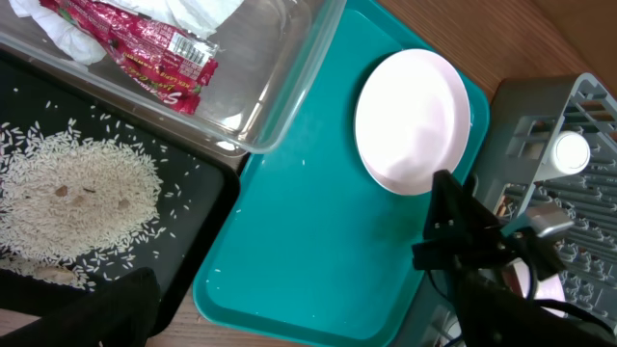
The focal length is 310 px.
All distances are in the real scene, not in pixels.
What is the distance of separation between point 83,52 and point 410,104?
35.8 cm

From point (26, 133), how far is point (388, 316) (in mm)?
477

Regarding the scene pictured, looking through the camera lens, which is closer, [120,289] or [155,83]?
[120,289]

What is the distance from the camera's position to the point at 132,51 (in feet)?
0.852

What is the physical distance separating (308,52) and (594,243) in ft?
2.054

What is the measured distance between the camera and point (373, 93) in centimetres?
38.6

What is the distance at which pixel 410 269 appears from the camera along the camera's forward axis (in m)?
0.461

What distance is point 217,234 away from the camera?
0.337 m

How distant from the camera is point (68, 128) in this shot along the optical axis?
282 mm

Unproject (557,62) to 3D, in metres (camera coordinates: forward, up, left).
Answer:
(0.530, 0.192, -0.423)

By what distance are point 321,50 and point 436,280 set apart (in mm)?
347

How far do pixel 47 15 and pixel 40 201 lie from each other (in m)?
0.160

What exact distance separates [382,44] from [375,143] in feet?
0.404

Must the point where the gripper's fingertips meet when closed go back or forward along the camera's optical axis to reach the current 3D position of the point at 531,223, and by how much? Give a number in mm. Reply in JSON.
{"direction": "forward", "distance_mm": 162}

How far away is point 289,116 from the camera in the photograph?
252 millimetres

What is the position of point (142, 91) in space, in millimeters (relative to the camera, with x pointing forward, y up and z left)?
(284, 76, 154)

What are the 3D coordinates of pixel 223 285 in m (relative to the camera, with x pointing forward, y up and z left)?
(0.359, -0.128, 0.100)

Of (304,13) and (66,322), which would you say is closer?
(66,322)

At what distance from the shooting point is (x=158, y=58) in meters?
0.269

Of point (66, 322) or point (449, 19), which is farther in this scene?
point (449, 19)

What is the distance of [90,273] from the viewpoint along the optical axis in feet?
1.005

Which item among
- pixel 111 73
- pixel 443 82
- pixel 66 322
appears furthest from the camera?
pixel 443 82

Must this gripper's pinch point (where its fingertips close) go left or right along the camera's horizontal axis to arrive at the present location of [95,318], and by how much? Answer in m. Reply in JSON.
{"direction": "left", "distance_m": 0.046}

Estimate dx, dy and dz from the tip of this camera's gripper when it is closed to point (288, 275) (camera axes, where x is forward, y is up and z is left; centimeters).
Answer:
(29.3, -9.1, 2.6)

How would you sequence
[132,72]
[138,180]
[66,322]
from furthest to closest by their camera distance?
[138,180] > [132,72] > [66,322]

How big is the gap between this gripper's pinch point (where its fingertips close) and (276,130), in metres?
0.173

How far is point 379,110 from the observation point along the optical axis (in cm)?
39.6
